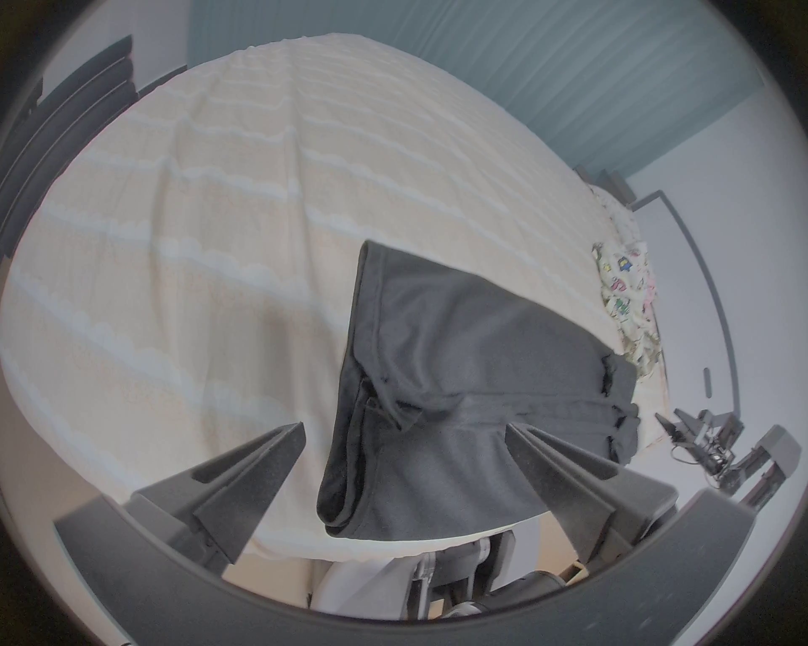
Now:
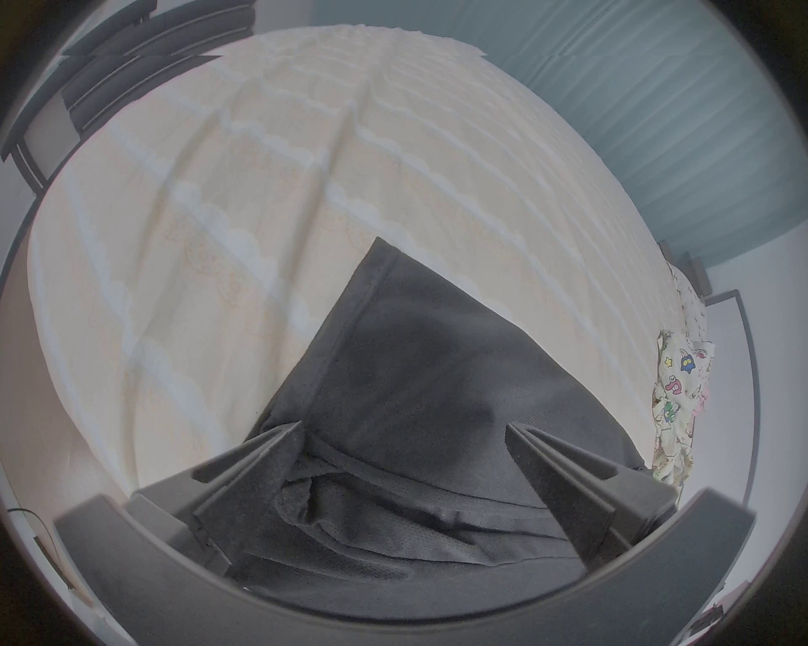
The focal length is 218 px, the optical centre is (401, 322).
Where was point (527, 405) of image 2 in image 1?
[503, 324]
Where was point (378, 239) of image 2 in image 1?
[367, 241]
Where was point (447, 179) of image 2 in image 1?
[389, 178]
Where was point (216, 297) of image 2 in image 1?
[260, 324]
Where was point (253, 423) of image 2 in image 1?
[336, 401]
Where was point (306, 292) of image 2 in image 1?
[331, 296]
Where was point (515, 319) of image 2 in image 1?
[473, 269]
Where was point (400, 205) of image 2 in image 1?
[366, 209]
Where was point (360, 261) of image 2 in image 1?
[357, 261]
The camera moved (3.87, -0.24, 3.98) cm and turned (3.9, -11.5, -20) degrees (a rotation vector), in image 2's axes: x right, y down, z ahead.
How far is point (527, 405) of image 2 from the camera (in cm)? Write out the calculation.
Same point in image 1: (503, 324)
Lens distortion: too large to triangulate
Estimated depth ≈ 13.0 cm
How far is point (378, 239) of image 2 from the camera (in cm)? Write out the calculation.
Same point in image 1: (367, 241)
Lens distortion: small
With the camera's turn undone = (367, 241) rotated by (-3.9, 11.5, 20) degrees = (437, 258)
Disparity in x = 437 - 378 = 59 px
Pixels from centre = 437 - 401 = 36 px
Depth = (focal length × move right - pixels from centre × move ahead) / disparity = (218 × 3.87 - 36 × 3.98) / 59 = (843.66 - 143.28) / 59 = 700.38 / 59 = 11.9 cm
